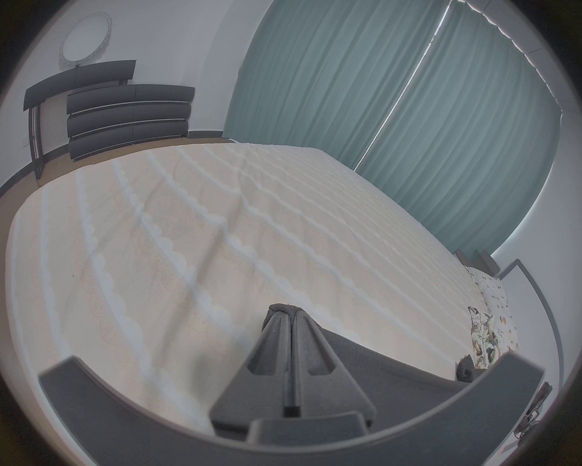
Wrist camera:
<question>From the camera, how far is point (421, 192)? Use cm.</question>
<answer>Approx. 110cm</answer>
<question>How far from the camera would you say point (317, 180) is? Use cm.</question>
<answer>Approx. 52cm</answer>
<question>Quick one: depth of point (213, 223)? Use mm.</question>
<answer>Approx. 203mm</answer>
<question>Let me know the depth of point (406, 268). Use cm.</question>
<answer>Approx. 35cm</answer>
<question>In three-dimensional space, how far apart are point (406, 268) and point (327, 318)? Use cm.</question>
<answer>Approx. 32cm</answer>
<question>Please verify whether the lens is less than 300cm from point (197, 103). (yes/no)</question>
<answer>Yes</answer>
